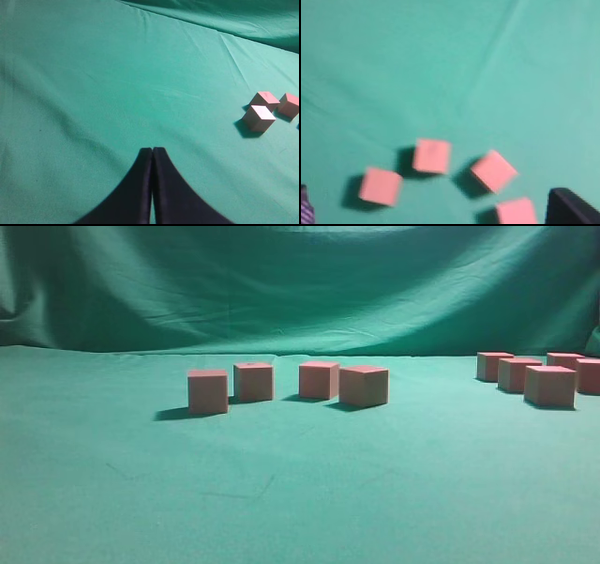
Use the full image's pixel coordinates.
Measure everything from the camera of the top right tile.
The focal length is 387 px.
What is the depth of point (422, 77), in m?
0.429
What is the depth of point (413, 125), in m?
0.412
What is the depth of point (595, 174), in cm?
39.4
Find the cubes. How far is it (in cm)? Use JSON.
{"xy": [433, 156], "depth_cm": 37.1}
